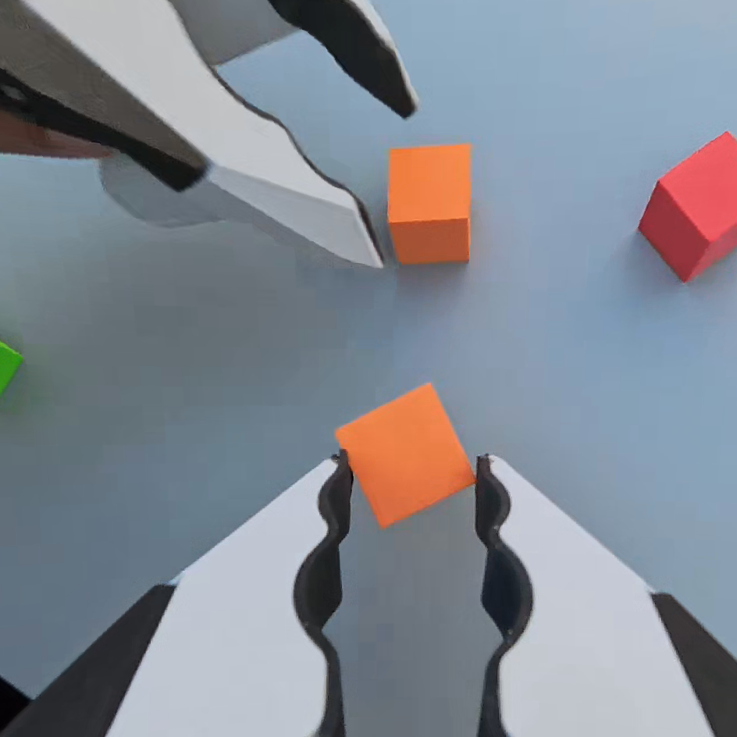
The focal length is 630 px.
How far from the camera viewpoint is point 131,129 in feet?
0.485

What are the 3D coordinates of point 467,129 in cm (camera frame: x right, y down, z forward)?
(3.8, -7.9, 24.9)

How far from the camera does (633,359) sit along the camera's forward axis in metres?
0.208

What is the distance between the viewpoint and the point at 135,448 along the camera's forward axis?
0.763ft

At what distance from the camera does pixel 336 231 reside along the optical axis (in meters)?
0.189

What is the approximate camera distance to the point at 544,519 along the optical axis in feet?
0.339

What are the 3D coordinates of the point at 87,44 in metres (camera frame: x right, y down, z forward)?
(-0.052, -0.058, 0.145)

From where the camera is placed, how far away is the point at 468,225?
0.698 ft

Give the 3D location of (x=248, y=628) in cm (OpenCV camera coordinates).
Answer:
(-1.6, 3.6, 8.1)

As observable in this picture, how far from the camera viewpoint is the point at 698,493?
18.9cm

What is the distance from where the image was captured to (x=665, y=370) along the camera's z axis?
205 mm

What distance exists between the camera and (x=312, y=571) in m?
0.094
